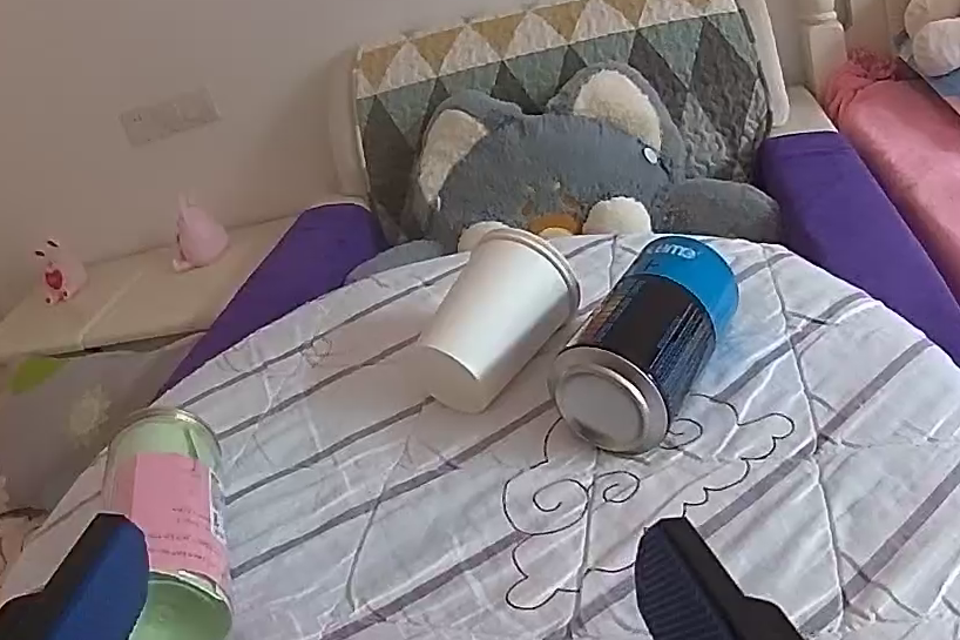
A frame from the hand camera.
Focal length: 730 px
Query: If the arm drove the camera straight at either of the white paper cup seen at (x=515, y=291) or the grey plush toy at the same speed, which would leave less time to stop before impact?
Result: the white paper cup
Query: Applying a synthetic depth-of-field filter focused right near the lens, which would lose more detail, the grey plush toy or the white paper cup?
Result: the grey plush toy
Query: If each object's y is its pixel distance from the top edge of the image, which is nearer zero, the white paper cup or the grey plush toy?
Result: the grey plush toy
